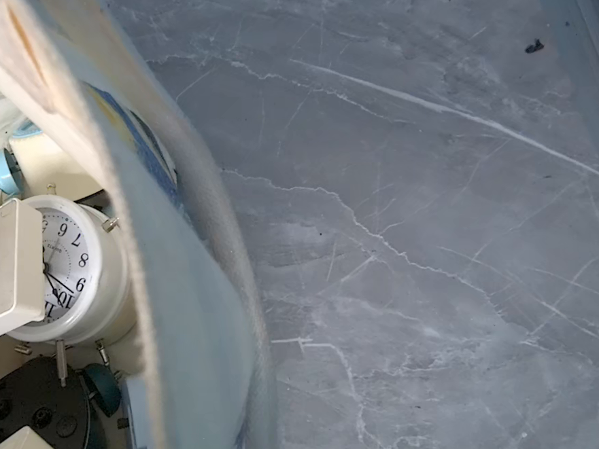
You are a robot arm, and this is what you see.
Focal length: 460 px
Question: camera to the white bell clock seen at (x=70, y=266) distance pls
A rough figure will do.
Answer: Around 10 inches.

Question: camera to pixel (x=389, y=380) distance pls
A rough figure will do.
Answer: Around 13 inches.

Question: camera to pixel (x=292, y=233) distance pls
A rough figure will do.
Answer: Around 14 inches.

Question: camera to pixel (x=508, y=154) distance pls
A rough figure will do.
Answer: Around 15 inches.

Question: camera to pixel (x=544, y=242) distance pls
A rough figure will do.
Answer: Around 14 inches.

